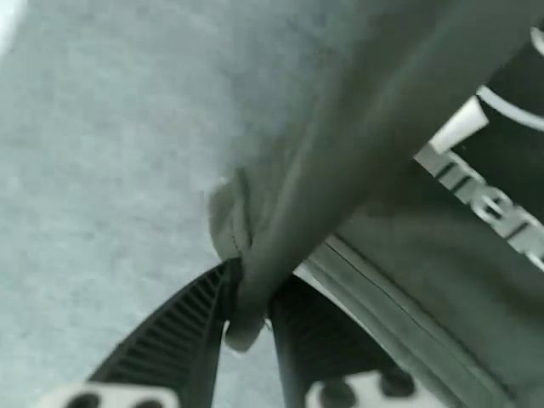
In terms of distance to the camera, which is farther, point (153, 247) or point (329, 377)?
point (153, 247)

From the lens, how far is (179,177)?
0.190 meters

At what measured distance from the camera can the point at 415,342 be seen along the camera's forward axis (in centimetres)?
16.0

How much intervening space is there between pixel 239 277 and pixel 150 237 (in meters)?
0.088

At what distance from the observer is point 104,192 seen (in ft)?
0.653

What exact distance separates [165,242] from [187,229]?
1.4 cm

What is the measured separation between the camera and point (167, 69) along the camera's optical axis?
0.177m

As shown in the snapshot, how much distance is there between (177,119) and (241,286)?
9.3cm

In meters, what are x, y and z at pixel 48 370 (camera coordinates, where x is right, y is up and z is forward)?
(-0.135, -0.105, 0.241)

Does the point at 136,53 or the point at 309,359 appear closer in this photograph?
the point at 309,359

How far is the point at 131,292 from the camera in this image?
20.9 cm

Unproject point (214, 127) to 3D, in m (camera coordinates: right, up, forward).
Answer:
(-0.023, 0.034, 0.180)

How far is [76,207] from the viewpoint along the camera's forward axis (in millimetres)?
205

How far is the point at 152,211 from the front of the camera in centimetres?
19.6

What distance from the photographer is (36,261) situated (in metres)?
0.219

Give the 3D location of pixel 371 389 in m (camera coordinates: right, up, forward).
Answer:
(0.020, -0.036, 0.074)

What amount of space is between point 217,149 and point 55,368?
17.5 cm

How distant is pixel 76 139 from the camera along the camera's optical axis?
195 millimetres

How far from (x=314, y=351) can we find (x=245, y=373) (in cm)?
13.2

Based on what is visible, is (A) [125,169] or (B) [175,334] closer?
(B) [175,334]

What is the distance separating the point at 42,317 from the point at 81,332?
0.026 m
